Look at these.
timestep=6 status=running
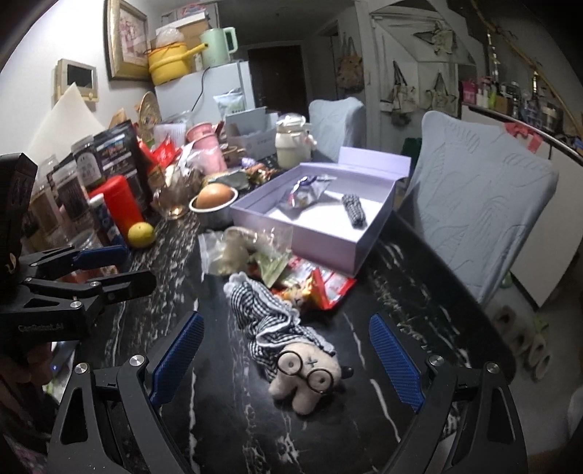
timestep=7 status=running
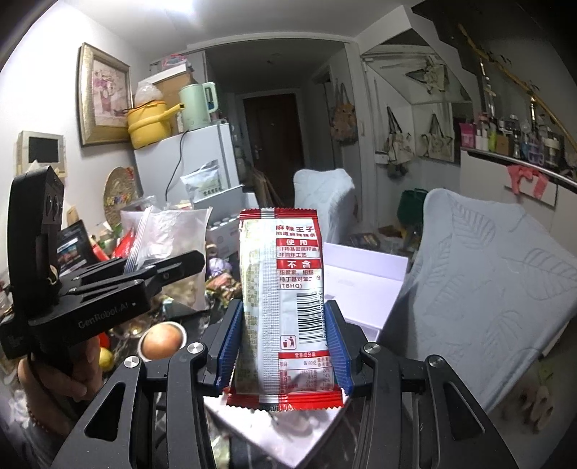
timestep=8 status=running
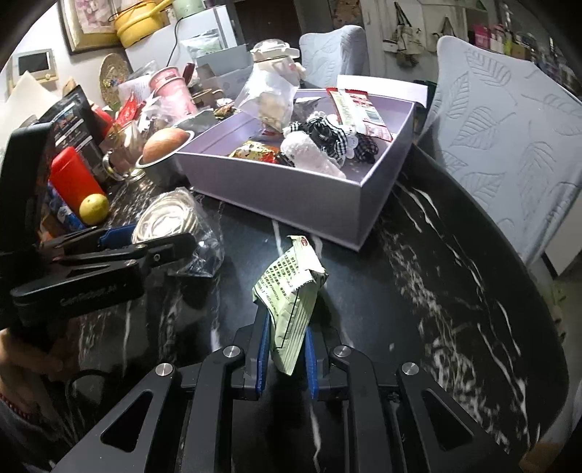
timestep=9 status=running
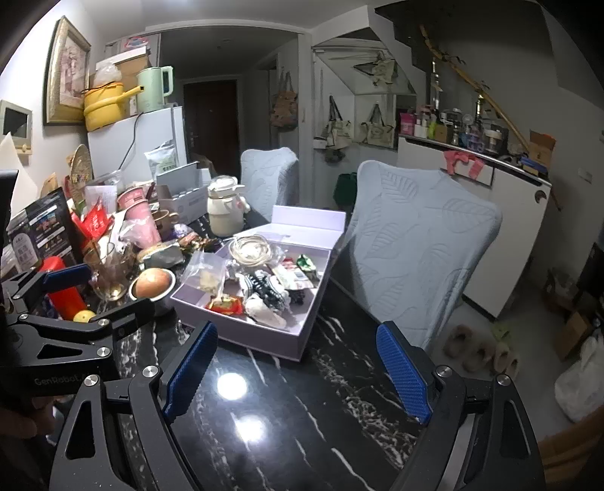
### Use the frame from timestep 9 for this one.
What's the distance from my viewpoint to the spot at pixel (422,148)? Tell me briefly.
Around 132.3 centimeters.

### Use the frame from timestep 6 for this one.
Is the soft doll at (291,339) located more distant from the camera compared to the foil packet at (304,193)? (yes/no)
no

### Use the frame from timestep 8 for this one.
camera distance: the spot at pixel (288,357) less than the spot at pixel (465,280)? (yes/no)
yes

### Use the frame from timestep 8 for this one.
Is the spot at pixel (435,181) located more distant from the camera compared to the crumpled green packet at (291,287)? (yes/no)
yes

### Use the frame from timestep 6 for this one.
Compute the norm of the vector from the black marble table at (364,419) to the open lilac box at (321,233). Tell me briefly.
That's roughly 21.4 centimeters.

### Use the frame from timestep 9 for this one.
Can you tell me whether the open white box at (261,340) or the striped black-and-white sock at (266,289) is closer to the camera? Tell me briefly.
The open white box is closer to the camera.

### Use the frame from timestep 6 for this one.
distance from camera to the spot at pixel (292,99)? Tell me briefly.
The spot at pixel (292,99) sits about 324.3 centimeters away.

